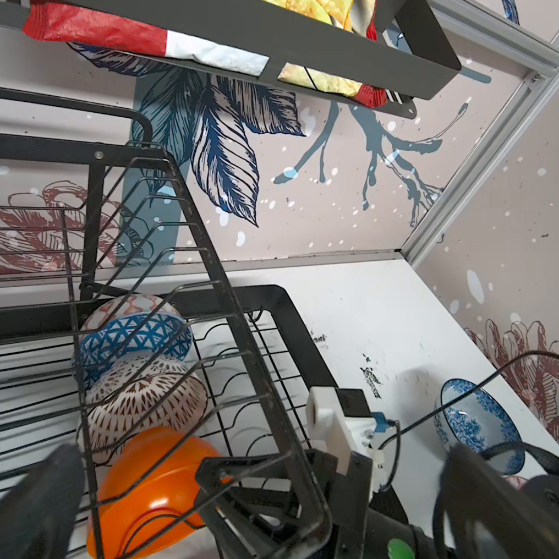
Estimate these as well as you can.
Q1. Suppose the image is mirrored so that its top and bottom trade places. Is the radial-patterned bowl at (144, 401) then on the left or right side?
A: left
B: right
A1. A

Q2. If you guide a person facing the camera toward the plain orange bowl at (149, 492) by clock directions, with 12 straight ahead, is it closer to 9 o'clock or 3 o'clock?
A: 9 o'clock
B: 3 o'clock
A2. B

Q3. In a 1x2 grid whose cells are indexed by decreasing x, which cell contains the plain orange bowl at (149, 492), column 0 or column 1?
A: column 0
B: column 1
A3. B

